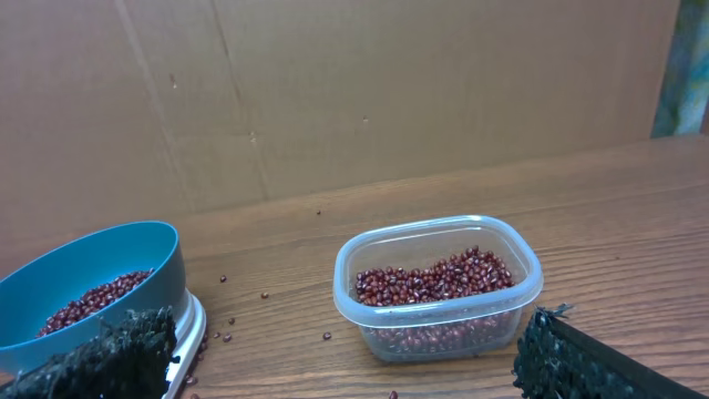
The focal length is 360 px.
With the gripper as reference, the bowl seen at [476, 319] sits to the right.
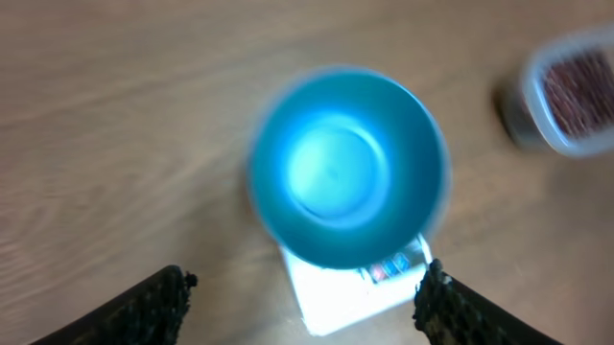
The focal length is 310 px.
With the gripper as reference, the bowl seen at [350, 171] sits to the right.
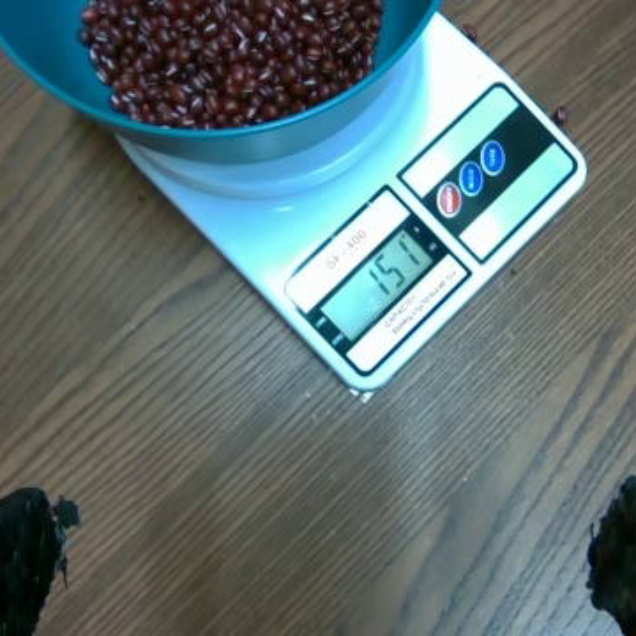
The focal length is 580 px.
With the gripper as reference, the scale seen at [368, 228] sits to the right.
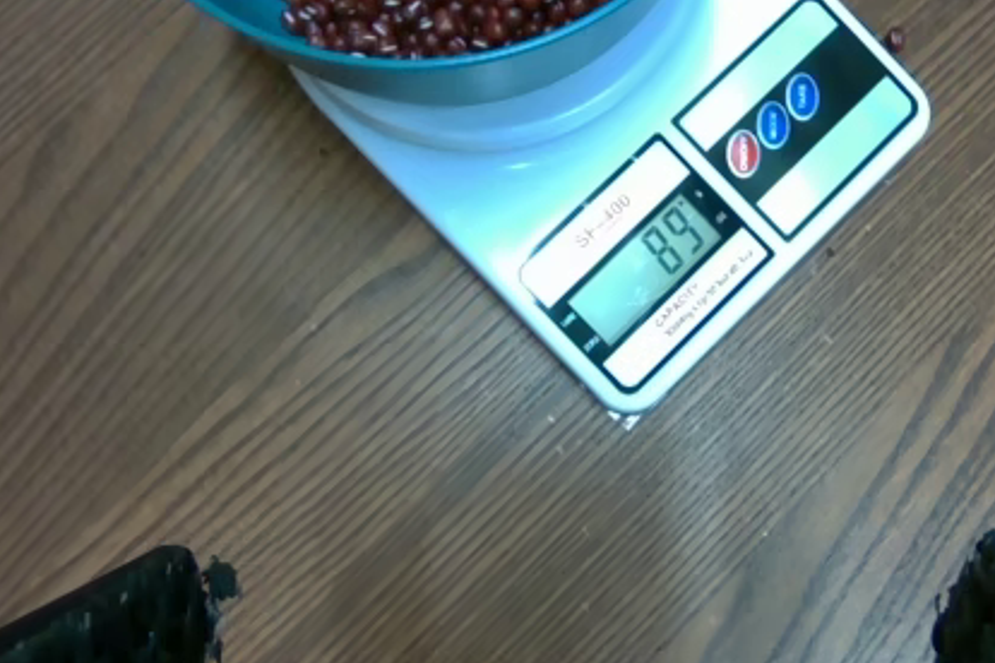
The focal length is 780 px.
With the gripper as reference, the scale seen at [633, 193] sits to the right.
